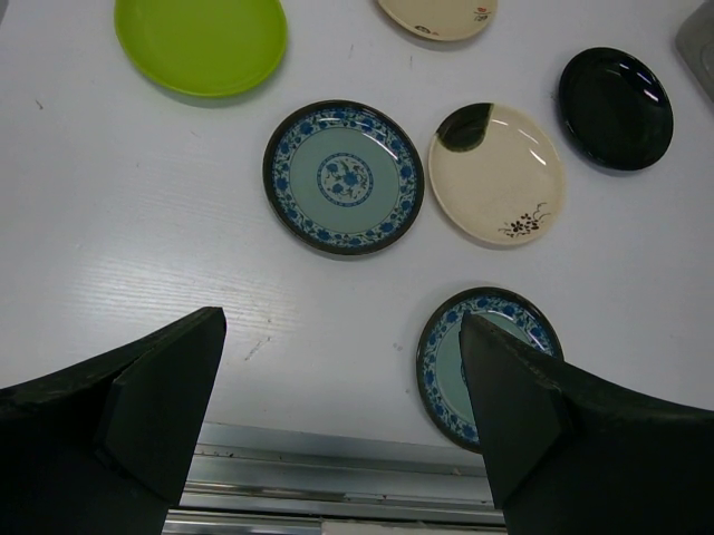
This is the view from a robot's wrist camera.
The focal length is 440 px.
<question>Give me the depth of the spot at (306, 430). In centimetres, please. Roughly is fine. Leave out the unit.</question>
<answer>37</answer>
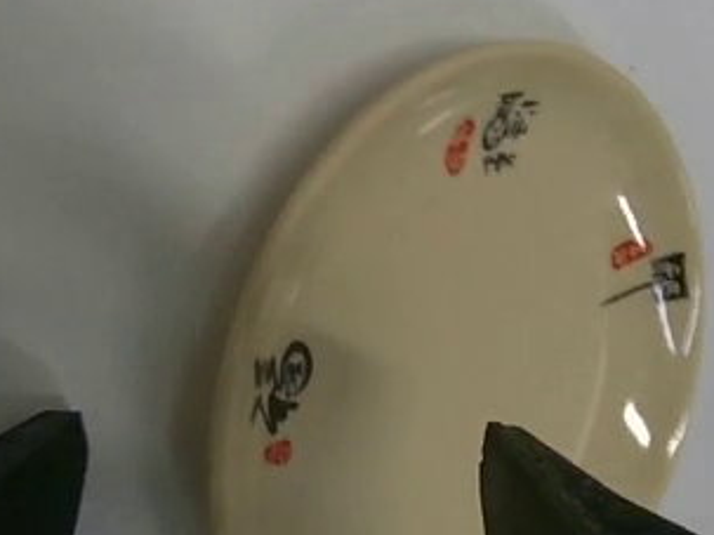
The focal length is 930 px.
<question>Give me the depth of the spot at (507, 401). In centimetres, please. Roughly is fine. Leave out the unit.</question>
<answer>22</answer>
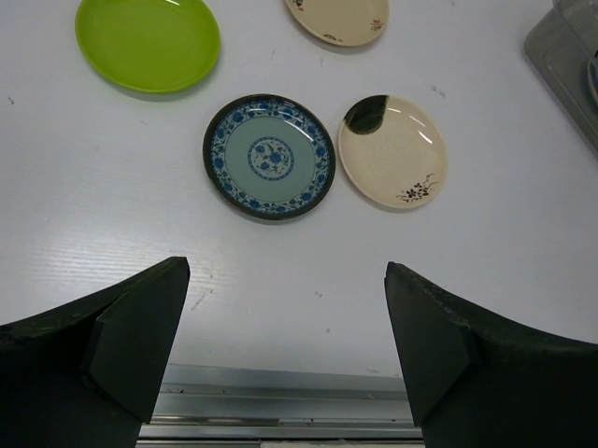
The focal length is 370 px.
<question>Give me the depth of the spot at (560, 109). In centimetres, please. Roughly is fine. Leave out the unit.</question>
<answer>57</answer>
